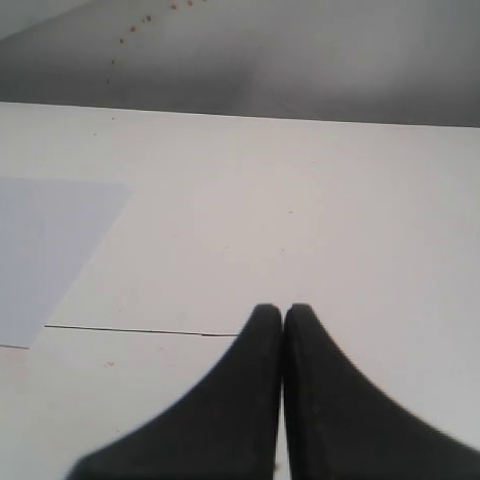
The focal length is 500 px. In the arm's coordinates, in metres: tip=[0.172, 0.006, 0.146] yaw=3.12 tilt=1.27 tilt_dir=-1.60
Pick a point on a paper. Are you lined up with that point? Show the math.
Paper: at (20, 252)
Spot straight below the gripper: below the image
Gap right in the image ≈ -0.200 m
Gap up in the image ≈ 0.243 m
Image right, in the arm's axes = (cos(yaw), sin(yaw)) = (cos(3.12), sin(3.12)) = (-1.000, 0.022)
Image up, in the arm's axes = (-sin(yaw), cos(yaw)) = (-0.022, -1.000)
Move = gap right × image right + gap up × image up = -0.200 × (-1.000, 0.022) + 0.243 × (-0.022, -1.000) = (0.195, -0.247) m
Goal = tip + move = (0.172, 0.006) + (0.195, -0.247) = (0.367, -0.241) m
Length of the move = √(0.195² + (-0.247)²) = 0.315 m
Lined up (within 0.02 m)? 0.315 ≥ 0.02, so no
